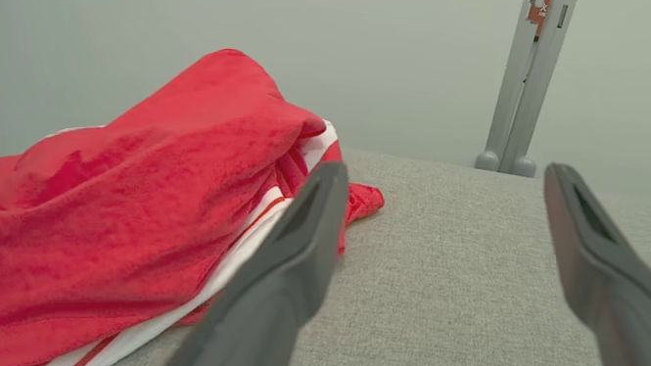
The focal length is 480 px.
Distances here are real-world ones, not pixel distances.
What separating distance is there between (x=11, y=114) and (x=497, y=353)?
0.87m

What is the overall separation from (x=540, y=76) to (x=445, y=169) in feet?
1.13

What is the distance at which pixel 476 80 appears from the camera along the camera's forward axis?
709 millimetres

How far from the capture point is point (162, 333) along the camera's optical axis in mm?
280

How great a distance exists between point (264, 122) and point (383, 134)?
0.51 metres

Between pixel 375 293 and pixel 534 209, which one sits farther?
pixel 534 209

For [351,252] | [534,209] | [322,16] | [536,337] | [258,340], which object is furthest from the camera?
[322,16]

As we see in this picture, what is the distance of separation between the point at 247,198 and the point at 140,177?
2.15 inches

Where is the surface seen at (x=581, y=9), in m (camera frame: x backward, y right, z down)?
(-0.623, 0.368, -0.253)

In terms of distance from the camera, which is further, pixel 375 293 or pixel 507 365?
pixel 375 293

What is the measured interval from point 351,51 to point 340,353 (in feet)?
1.77

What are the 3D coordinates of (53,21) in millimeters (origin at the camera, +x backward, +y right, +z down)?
(-775, -394, -240)

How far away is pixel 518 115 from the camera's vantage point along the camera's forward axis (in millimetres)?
728

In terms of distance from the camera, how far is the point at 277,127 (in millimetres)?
300

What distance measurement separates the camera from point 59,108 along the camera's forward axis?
84.9cm

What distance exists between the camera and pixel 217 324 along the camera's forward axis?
0.238 ft

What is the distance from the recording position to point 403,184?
42.2cm

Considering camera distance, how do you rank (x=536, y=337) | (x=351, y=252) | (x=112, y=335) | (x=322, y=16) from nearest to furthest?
(x=112, y=335) → (x=536, y=337) → (x=351, y=252) → (x=322, y=16)

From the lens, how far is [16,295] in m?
0.25

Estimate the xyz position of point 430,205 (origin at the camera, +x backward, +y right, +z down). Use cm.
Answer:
(-38.9, 8.6, 1.9)

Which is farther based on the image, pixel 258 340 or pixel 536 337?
pixel 536 337

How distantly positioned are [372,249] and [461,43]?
46.2 cm

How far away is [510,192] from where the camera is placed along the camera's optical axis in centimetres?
42.8
